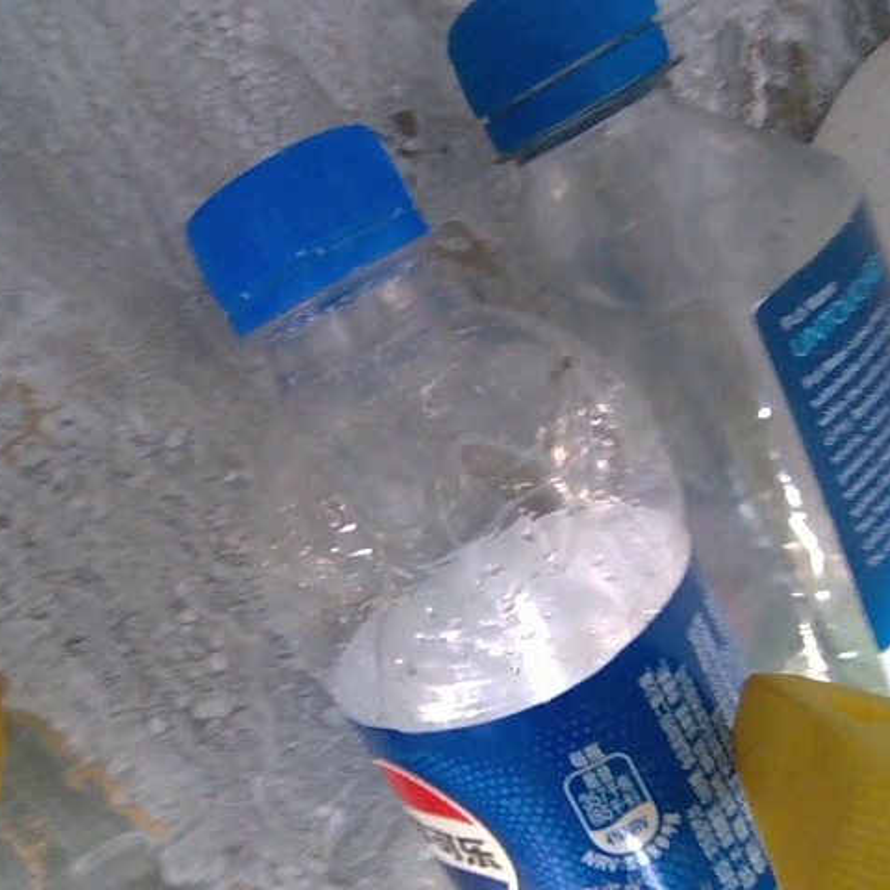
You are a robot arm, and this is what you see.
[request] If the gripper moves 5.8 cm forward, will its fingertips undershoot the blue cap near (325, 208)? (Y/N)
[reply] N.
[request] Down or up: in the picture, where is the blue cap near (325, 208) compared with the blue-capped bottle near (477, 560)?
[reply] Up.
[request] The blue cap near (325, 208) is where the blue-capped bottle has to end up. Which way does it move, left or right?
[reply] Left.
